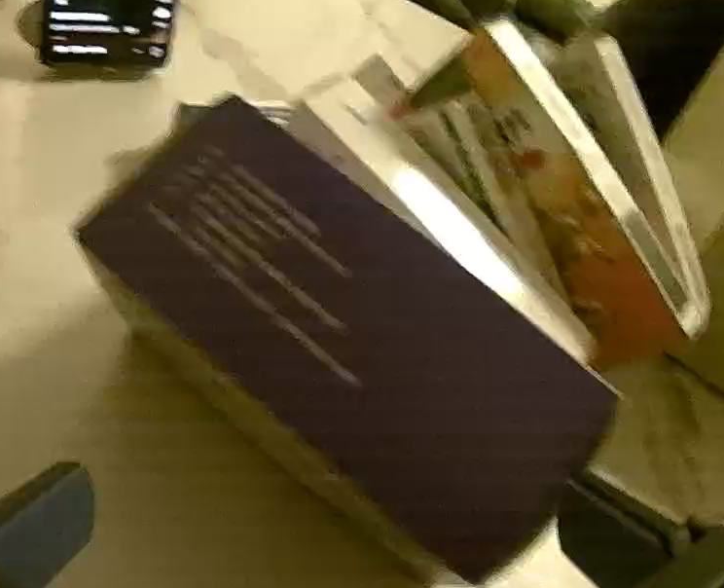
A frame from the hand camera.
1. Relative to the camera, is point [285, 142] farther off than point [592, 309]?
No
2. Relative to the camera, is point [492, 44] farther off than point [517, 437]?
Yes
3. Relative to the camera, is point [403, 308] farther off than point [680, 107]?
No
